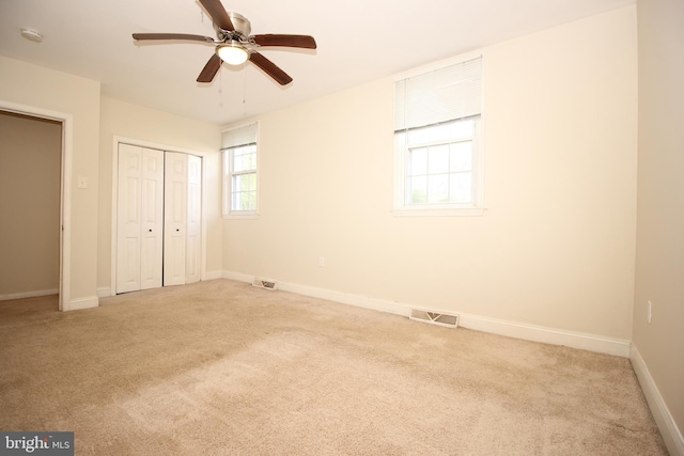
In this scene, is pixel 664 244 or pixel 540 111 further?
pixel 540 111

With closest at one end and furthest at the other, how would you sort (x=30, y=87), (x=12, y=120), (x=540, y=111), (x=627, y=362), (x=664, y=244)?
(x=664, y=244) → (x=627, y=362) → (x=540, y=111) → (x=30, y=87) → (x=12, y=120)

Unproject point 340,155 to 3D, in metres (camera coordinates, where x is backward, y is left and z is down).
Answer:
(-3.84, 0.02, -0.95)

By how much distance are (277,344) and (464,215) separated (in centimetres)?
213

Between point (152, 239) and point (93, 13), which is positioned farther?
point (152, 239)

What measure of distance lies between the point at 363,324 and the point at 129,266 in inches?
144

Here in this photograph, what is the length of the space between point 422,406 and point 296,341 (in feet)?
4.08

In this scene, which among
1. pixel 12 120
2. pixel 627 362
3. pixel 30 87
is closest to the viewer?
pixel 627 362

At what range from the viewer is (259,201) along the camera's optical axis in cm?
483

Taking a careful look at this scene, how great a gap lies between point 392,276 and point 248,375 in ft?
6.32

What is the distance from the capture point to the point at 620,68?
7.37ft

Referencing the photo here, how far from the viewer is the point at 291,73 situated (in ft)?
11.2

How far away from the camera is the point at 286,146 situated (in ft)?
14.6

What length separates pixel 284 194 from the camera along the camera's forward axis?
4480 mm

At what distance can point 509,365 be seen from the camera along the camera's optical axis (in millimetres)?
2115

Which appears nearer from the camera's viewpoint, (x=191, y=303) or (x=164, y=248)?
(x=191, y=303)

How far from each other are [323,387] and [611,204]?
2.54 metres

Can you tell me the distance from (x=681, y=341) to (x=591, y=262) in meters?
1.22

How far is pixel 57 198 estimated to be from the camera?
14.3 ft

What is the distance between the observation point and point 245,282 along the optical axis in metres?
4.99

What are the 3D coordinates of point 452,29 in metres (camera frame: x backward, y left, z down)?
(-2.57, -0.97, -1.74)

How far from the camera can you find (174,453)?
1274 mm

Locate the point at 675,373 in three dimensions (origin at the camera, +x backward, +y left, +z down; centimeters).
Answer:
(-133, -151, 66)
